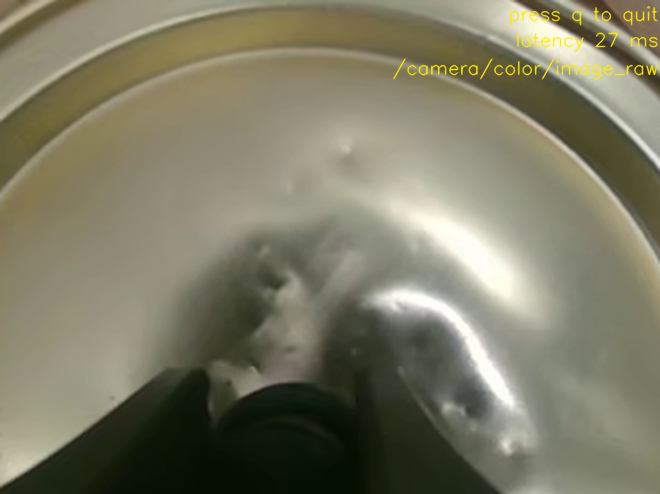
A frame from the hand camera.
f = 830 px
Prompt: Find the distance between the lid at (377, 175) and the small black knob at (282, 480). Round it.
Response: Looks like 5 cm.

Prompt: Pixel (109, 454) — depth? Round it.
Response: About 10 cm.

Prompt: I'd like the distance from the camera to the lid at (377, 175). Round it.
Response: Roughly 14 cm.

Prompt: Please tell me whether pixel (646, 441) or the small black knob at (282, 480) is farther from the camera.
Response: Pixel (646, 441) is farther.

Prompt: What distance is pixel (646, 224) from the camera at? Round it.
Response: 13 cm.

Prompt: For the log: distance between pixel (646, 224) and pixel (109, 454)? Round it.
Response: 9 cm

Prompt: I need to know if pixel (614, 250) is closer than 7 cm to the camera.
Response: no

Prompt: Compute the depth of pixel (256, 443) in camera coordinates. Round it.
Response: About 12 cm from the camera.

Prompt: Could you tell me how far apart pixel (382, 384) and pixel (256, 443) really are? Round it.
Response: They're about 2 cm apart.

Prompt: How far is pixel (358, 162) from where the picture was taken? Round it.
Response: Depth: 14 cm.

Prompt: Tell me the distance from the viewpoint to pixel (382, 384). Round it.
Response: Close to 12 cm.

